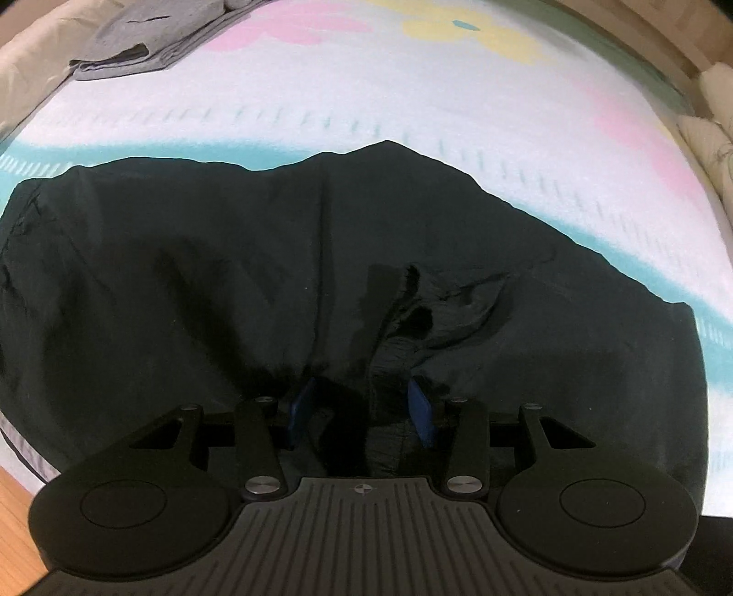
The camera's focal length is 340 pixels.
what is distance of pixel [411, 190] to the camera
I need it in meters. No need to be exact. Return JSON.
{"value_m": 0.20}
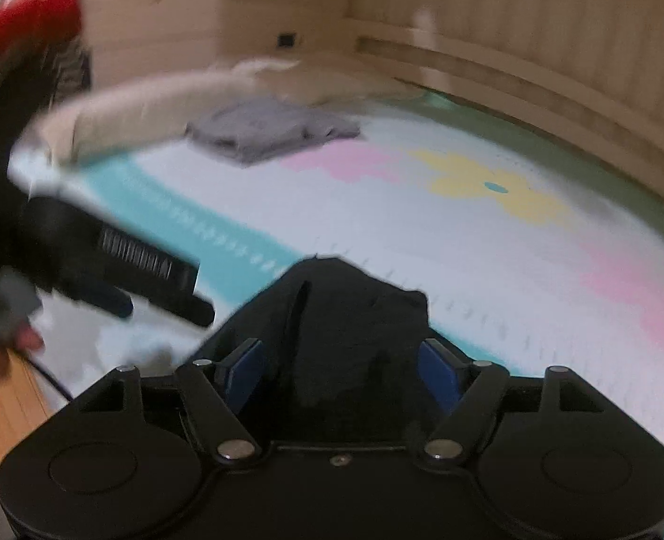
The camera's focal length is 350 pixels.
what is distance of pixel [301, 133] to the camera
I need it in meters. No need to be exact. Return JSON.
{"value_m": 0.61}
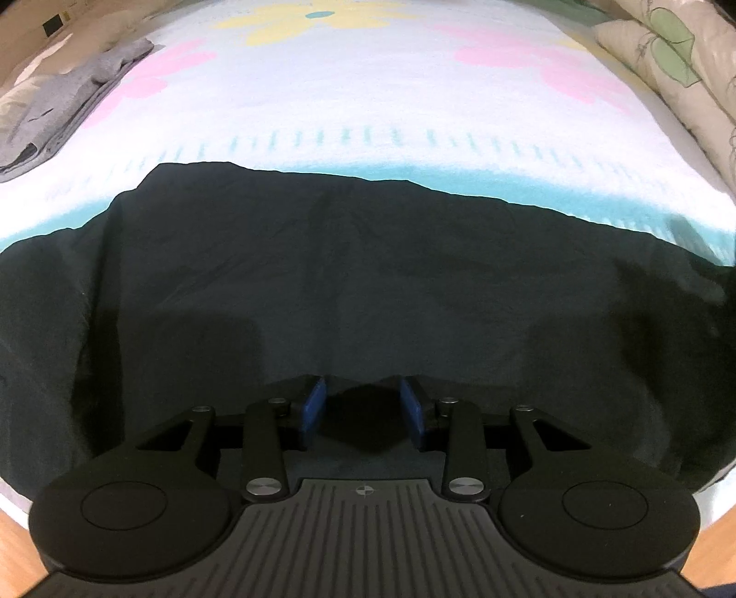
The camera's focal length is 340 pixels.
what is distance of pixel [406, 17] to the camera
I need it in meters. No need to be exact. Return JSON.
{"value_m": 0.38}
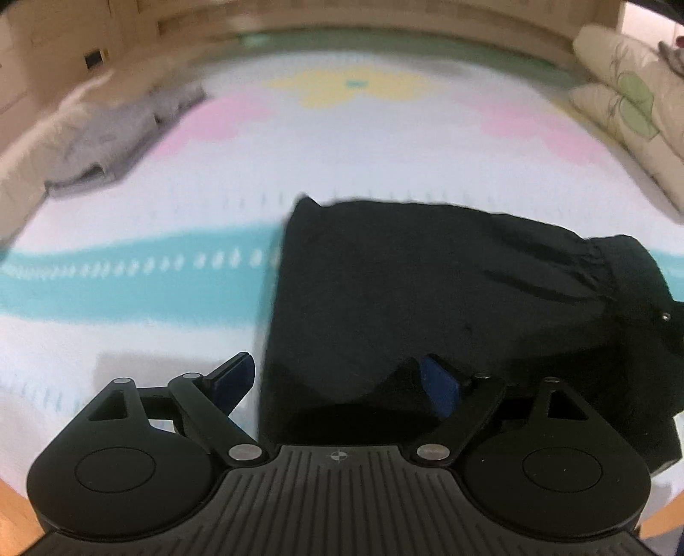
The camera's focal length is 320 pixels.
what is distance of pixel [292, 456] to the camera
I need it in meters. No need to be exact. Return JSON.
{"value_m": 0.06}
